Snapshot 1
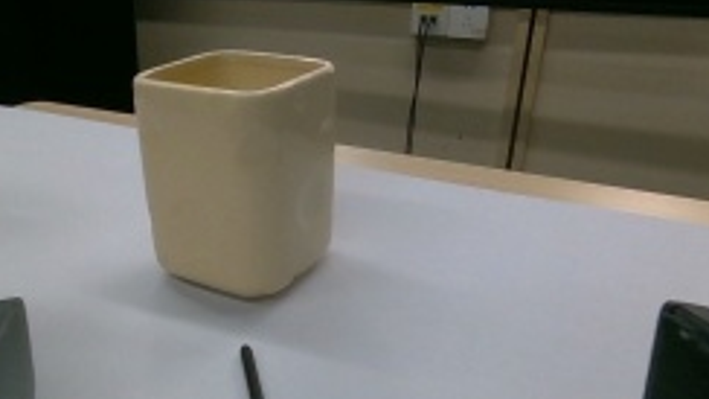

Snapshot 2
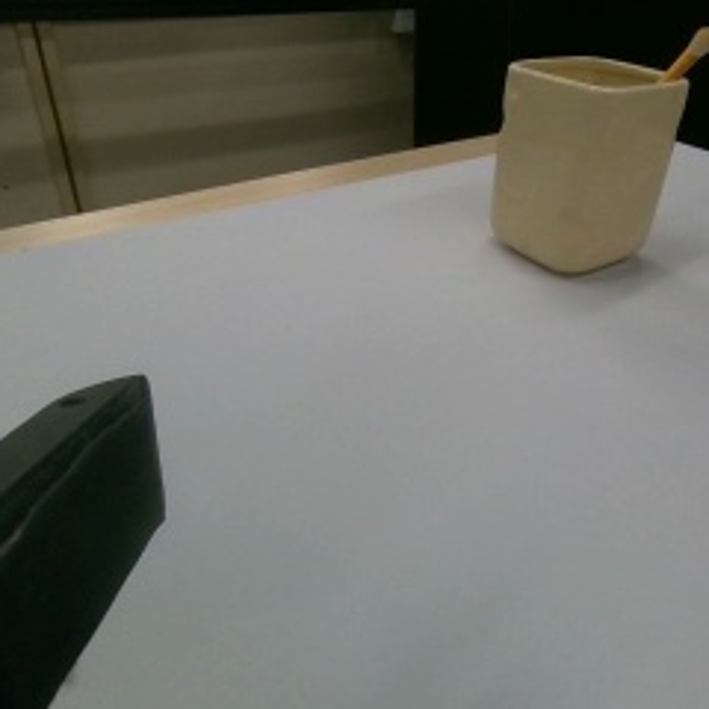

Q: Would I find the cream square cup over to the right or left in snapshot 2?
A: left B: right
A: B
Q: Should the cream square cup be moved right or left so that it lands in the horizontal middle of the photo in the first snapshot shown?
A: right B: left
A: A
